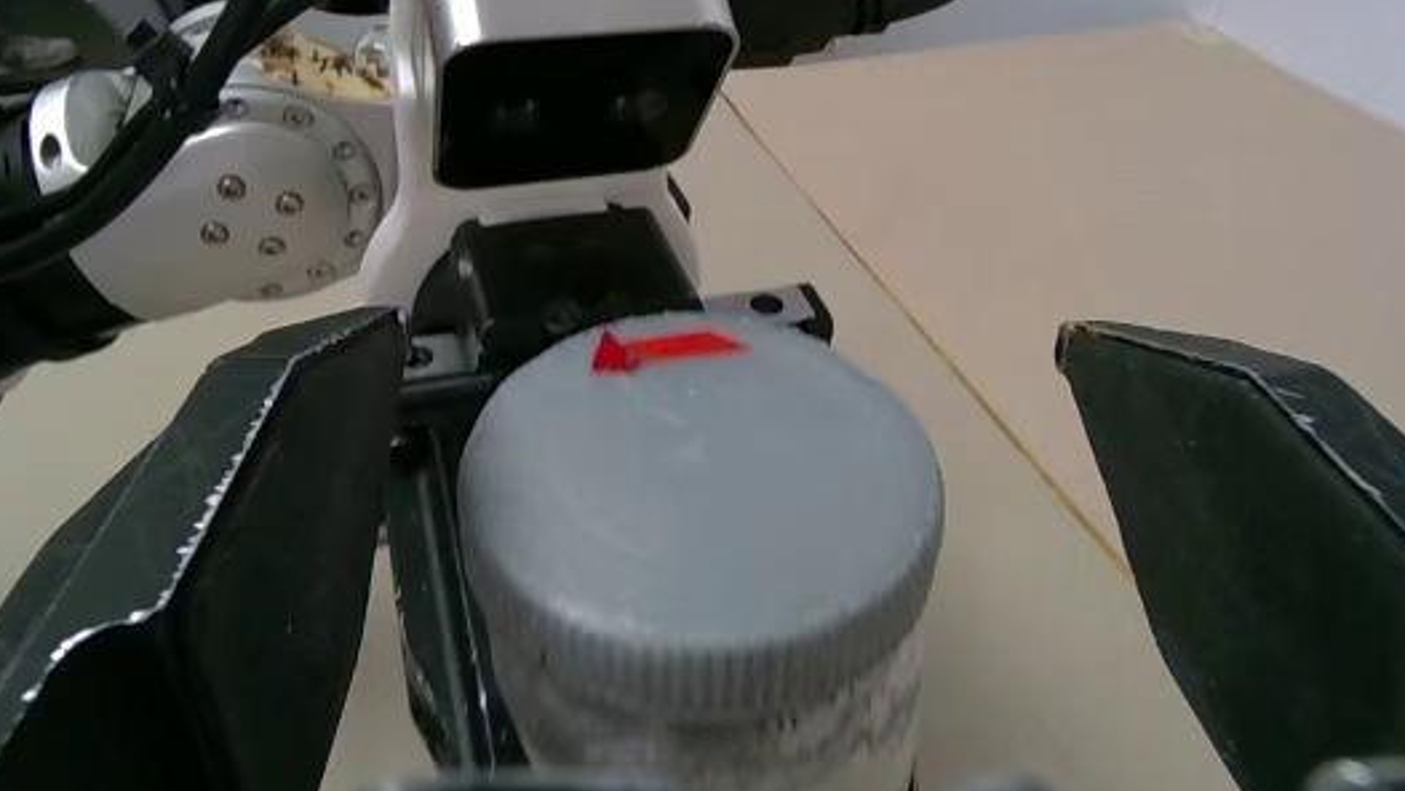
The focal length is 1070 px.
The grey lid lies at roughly 9 cm from the camera.
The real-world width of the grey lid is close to 4 cm.
